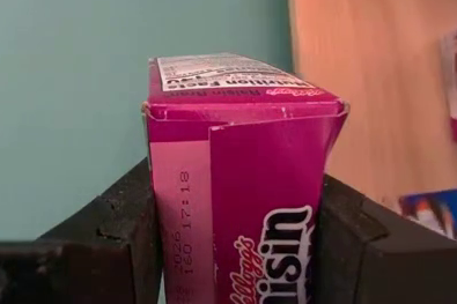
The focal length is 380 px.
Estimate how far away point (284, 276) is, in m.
0.077
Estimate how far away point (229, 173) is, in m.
0.072
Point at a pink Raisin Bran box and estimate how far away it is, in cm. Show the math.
Location: (244, 124)
Endpoints: (152, 178), (322, 178)
Apparent size = 322 - 152 = 170 px
Physical size: about 3.3 cm
Distance = focal length * physical size / apparent size = 380 * 3.3 / 170 = 7.4 cm
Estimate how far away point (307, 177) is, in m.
0.072
